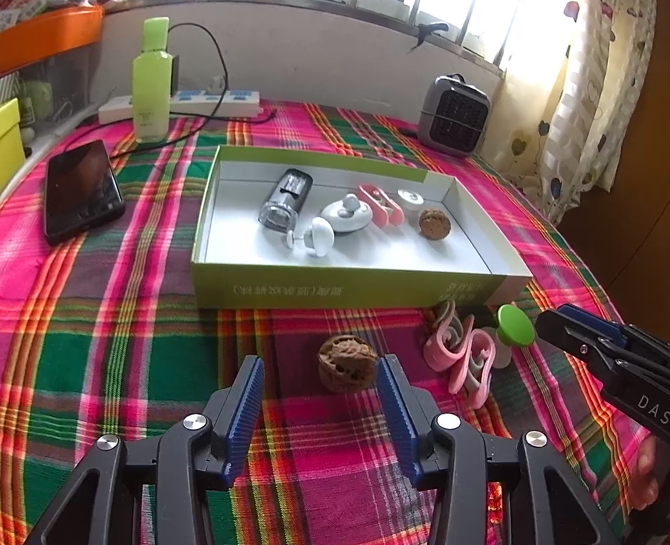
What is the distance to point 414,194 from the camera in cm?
27.6

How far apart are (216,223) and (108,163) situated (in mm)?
149

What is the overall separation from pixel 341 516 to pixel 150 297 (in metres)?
0.155

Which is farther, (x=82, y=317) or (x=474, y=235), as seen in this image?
(x=474, y=235)

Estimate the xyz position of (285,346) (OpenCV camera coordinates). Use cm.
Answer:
(-2.6, 3.9, 15.8)

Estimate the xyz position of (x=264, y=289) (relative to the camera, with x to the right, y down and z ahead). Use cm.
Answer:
(-3.7, 0.9, 15.6)

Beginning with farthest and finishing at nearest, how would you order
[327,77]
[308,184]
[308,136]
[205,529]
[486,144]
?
[486,144] → [327,77] → [308,136] → [308,184] → [205,529]

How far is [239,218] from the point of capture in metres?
0.219

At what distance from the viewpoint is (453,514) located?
0.044m

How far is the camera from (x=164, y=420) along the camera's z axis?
0.112 metres

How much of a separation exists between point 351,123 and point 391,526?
0.516 metres

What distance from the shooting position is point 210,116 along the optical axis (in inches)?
13.41

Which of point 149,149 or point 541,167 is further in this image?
point 541,167

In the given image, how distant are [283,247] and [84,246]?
0.151 metres

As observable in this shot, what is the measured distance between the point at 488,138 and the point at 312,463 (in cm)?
85.8

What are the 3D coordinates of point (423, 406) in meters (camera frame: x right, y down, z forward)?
(0.028, 0.041, 0.086)

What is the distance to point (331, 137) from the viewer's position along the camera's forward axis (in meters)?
0.393

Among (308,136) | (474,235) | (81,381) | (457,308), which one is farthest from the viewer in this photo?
(308,136)

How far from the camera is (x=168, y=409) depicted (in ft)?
0.384

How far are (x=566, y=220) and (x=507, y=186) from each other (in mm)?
670

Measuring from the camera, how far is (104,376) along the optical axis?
115 millimetres

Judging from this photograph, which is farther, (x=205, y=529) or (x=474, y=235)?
(x=474, y=235)

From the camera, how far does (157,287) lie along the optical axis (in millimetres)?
161
